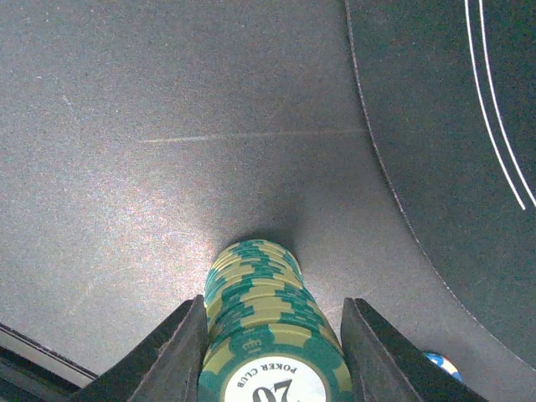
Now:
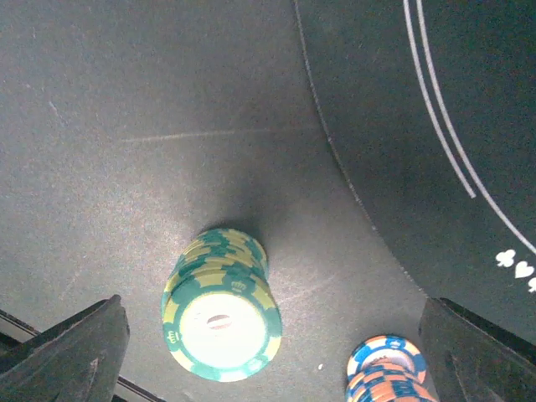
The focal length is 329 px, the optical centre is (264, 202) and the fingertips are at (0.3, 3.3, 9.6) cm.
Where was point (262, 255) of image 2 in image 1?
[298, 269]
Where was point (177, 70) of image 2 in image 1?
[210, 64]
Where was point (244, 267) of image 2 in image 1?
[296, 291]
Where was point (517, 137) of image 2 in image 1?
out of view
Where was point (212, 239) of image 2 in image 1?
[249, 253]
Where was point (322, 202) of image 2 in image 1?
[362, 211]
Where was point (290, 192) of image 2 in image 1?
[329, 200]
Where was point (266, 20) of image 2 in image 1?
[312, 11]
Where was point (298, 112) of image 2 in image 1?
[342, 114]
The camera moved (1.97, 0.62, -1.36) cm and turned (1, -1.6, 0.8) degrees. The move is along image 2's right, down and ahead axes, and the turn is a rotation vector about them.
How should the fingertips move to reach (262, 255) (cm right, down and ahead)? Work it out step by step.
Match in image 1: (298, 269)
Lens distortion: small
Without the rotation = (298, 269) rotated by (-1, 1.6, -0.8) degrees = (308, 275)
Shift in x = 308 - 262 = 46 px
Pixels from centre = 308 - 264 = 44 px
Depth = (focal length × move right - pixels from centre × move ahead) / shift = (329 × 1.97 - 44 × (-1.36)) / 46 = (648.13 - (-59.84)) / 46 = 707.97 / 46 = 15.4 cm
Right of the camera = (x - centre x) × depth / focal length = (262 - 264) × 15.4 / 329 = -0.1 cm
Down from the camera = (y - centre y) × depth / focal length = (255 - 202) × 15.4 / 329 = 2.5 cm
From the fingertips = (right, down, depth) - fingertips = (-0.1, 2.5, 15.4) - (0.3, 3.3, 9.6) = (-0.4, -0.8, 5.8) cm
Between the fingers? no
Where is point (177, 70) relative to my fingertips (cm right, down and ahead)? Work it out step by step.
Match in image 1: (210, 64)
Lens distortion: small
Without the rotation = (210, 64) rotated by (-1, 1.6, -0.8) degrees = (218, 72)
Shift in x = 218 - 177 = 41 px
Pixels from centre = 218 - 264 = -46 px
Depth = (focal length × move right - pixels from centre × move ahead) / shift = (329 × 1.97 - (-46) × (-1.36)) / 41 = (648.13 - 62.56) / 41 = 585.57 / 41 = 14.3 cm
Right of the camera = (x - centre x) × depth / focal length = (177 - 264) × 14.3 / 329 = -3.8 cm
Down from the camera = (y - centre y) × depth / focal length = (70 - 202) × 14.3 / 329 = -5.7 cm
From the fingertips = (right, down, depth) - fingertips = (-3.8, -5.7, 14.3) - (0.3, 3.3, 9.6) = (-4.1, -9.0, 4.7) cm
Between the fingers? no
